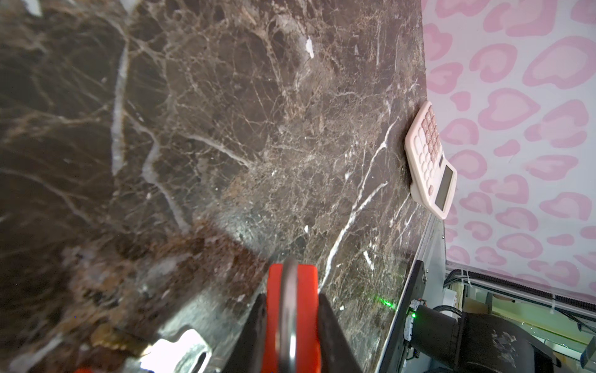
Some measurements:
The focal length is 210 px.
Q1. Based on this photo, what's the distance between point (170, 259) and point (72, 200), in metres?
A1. 0.039 metres

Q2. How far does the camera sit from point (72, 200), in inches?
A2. 2.7 inches

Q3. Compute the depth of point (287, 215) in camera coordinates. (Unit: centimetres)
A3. 14.1 centimetres

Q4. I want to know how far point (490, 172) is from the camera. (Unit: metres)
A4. 0.441 metres

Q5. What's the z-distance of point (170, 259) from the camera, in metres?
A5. 0.091 metres

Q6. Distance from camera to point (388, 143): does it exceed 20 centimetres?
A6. Yes

